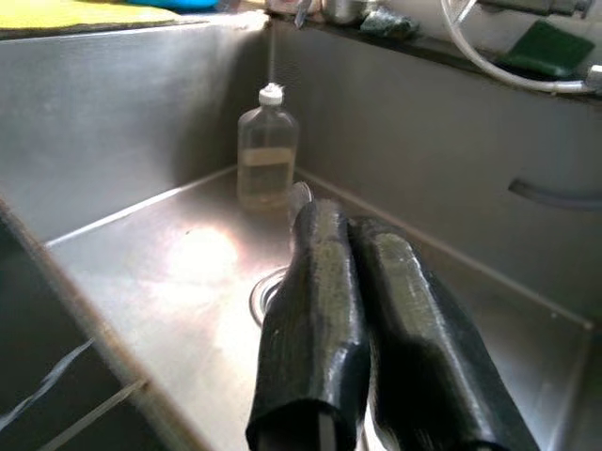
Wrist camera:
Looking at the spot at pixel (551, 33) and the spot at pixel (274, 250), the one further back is the spot at pixel (274, 250).
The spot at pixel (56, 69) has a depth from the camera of 38 centimetres.
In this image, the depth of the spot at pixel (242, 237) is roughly 51 centimetres.
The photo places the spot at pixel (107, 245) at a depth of 46 centimetres.
